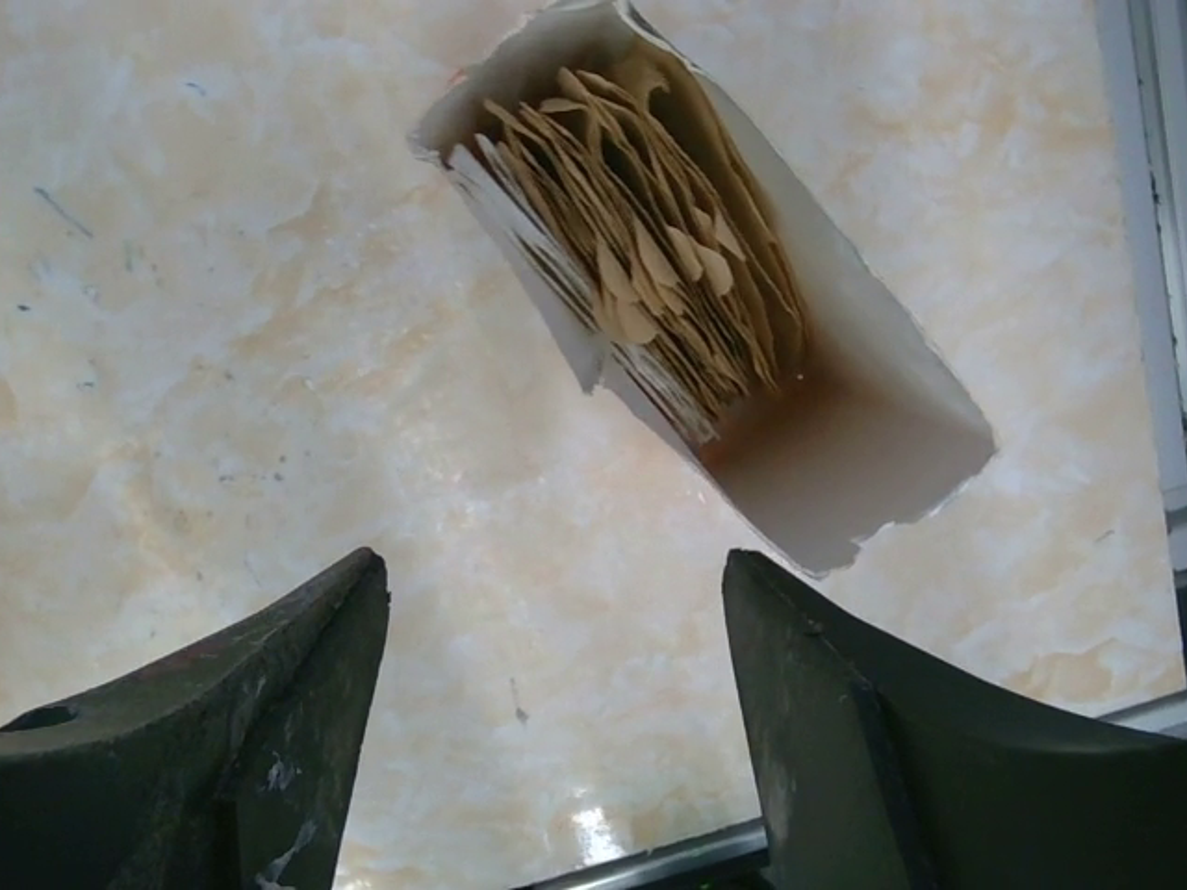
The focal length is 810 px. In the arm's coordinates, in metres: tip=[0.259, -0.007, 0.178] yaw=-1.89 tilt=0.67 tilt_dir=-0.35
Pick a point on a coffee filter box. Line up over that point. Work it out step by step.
Coffee filter box: pixel (720, 310)
Where the gripper would land: (558, 417)
Error right in the picture ≈ 0.038 m
Error up in the picture ≈ 0.044 m
Picture right, in the arm's axes = (cos(yaw), sin(yaw)) = (cos(-1.89), sin(-1.89)) = (-0.314, -0.949)
Picture up, in the arm's axes = (-sin(yaw), cos(yaw)) = (0.949, -0.314)
Move = error right × picture right + error up × picture up = 0.038 × (-0.314, -0.949) + 0.044 × (0.949, -0.314) = (0.030, -0.050) m
New position = tip + move = (0.259, -0.007) + (0.030, -0.050) = (0.289, -0.057) m
Length of the move = √(0.030² + (-0.050)²) = 0.058 m
Lined up already (within 0.02 m)? 0.058 ≥ 0.02, so no
